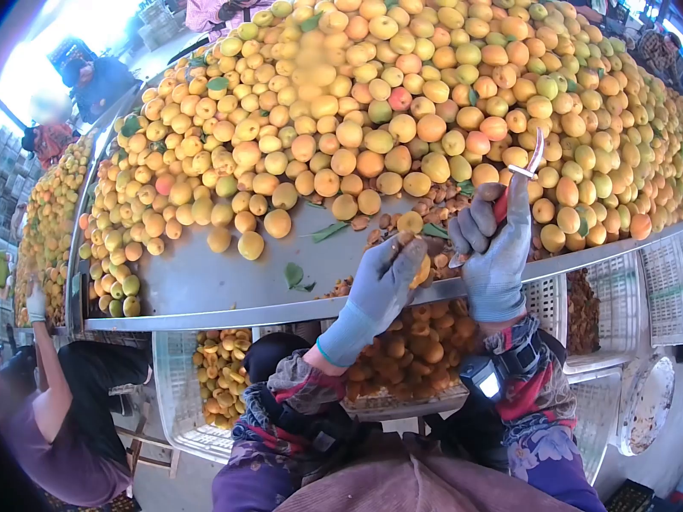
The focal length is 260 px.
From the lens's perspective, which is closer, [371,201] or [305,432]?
[305,432]

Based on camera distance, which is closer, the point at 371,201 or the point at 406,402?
the point at 371,201

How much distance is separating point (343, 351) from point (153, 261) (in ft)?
1.619

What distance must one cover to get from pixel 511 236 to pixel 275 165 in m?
0.371

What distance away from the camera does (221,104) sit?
420mm

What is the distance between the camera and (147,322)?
1.223 ft

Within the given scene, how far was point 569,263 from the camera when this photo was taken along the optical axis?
300 millimetres

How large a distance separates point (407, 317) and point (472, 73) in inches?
20.09

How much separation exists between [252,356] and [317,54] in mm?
508

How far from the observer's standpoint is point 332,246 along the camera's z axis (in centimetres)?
41.8

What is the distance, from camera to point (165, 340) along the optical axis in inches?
23.54

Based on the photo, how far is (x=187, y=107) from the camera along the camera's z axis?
409 mm

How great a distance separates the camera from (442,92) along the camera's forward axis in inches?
14.41

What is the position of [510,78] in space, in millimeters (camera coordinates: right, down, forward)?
(276, -305, 297)

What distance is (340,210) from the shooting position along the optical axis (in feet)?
1.316

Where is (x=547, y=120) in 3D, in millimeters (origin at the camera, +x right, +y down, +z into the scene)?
(343, -236, 299)

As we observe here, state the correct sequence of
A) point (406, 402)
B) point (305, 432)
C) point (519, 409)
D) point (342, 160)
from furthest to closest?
point (406, 402) > point (342, 160) > point (305, 432) > point (519, 409)

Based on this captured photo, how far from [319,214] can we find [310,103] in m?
0.217

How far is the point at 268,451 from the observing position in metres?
0.221

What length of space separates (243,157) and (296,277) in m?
0.229

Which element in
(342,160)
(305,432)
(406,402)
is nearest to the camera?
(305,432)

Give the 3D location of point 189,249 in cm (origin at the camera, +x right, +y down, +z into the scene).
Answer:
(-30.8, -1.4, 46.8)

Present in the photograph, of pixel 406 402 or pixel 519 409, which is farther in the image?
pixel 406 402
